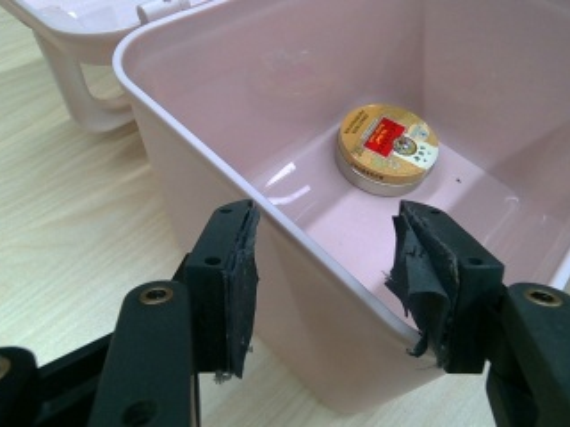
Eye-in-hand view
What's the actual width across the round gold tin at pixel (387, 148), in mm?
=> approx. 69 mm
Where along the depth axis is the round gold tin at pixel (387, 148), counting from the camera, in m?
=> approx. 0.263 m
